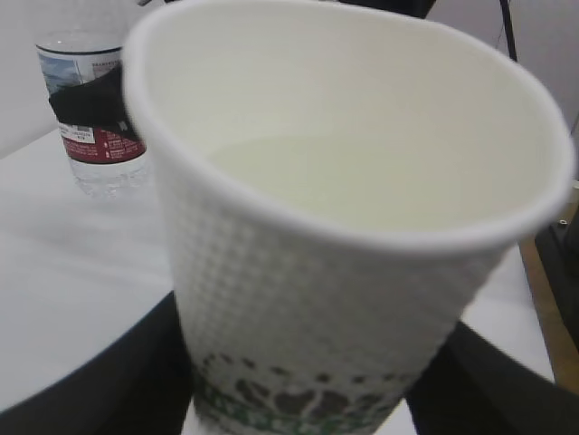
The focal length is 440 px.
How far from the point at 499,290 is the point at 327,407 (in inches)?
13.64

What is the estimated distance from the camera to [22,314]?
333 millimetres

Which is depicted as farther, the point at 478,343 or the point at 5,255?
the point at 5,255

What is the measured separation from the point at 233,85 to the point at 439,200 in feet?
0.199

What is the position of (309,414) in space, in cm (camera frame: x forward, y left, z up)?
(8.7, -0.4, -4.1)

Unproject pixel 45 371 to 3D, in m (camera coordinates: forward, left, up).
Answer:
(0.295, 0.160, -0.110)

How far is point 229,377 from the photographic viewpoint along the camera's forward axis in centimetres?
8.7

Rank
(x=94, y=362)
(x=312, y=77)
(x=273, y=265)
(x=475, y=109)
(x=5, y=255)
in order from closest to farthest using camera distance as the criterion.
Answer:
(x=273, y=265)
(x=94, y=362)
(x=475, y=109)
(x=312, y=77)
(x=5, y=255)

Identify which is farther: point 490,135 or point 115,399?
point 490,135

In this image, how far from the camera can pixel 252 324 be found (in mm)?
72

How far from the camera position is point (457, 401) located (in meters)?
0.082

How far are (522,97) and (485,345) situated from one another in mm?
50

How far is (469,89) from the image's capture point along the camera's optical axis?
4.10 inches

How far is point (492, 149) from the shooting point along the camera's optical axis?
9.7 centimetres

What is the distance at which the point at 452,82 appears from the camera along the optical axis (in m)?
0.108

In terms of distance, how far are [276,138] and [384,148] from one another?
3.1 centimetres

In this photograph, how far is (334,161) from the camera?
13.1 cm

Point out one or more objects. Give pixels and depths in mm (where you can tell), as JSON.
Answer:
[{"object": "cup", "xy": [336, 300], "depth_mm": 64}, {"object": "bottle", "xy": [101, 150]}]
